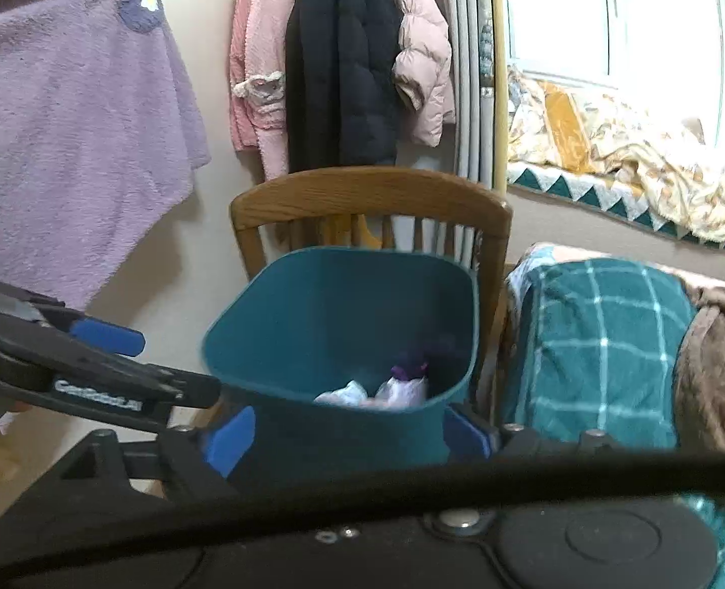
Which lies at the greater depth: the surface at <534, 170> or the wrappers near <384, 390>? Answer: the surface at <534, 170>
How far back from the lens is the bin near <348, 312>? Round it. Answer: 46 cm
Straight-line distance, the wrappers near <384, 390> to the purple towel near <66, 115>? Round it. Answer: 67 cm
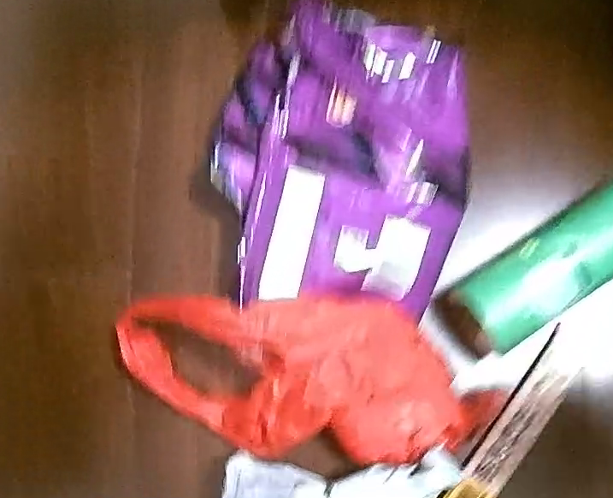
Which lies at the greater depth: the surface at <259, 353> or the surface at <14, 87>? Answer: the surface at <14, 87>
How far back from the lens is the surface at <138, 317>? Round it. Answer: 36 cm
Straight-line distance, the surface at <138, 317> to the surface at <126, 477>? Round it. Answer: 10 cm
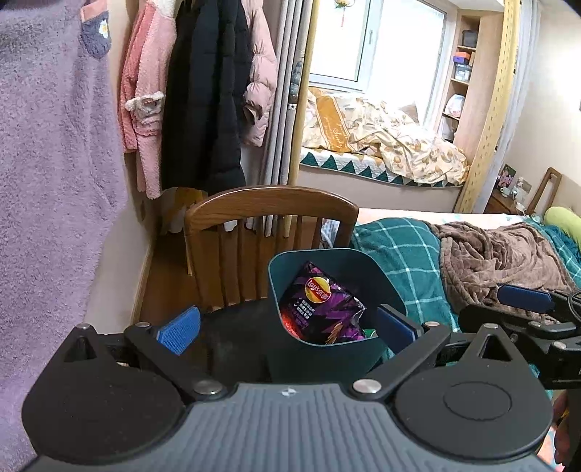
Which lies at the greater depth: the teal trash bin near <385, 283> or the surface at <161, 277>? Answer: the surface at <161, 277>
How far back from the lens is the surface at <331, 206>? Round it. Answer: 69 cm
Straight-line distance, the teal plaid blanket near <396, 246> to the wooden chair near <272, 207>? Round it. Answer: 40 cm
